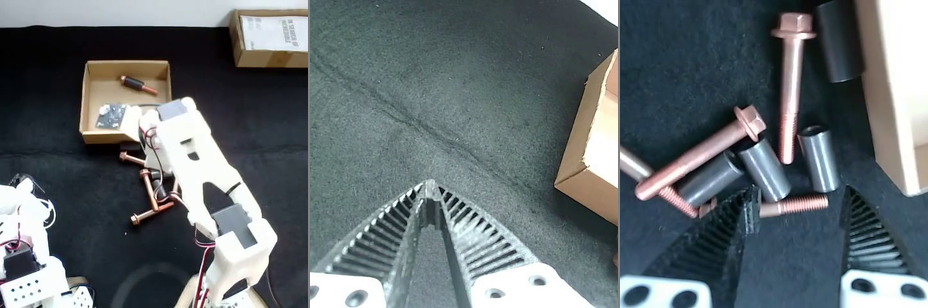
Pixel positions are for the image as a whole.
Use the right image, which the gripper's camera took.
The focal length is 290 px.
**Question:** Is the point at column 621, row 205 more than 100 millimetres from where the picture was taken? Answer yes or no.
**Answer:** yes

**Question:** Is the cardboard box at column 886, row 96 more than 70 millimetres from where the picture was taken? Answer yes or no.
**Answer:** yes

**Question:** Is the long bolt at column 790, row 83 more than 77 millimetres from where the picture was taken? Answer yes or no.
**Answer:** yes

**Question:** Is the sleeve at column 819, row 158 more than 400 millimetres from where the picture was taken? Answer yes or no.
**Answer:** no

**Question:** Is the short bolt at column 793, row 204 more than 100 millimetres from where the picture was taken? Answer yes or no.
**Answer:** yes

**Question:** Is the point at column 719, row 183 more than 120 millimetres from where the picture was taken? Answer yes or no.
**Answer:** yes

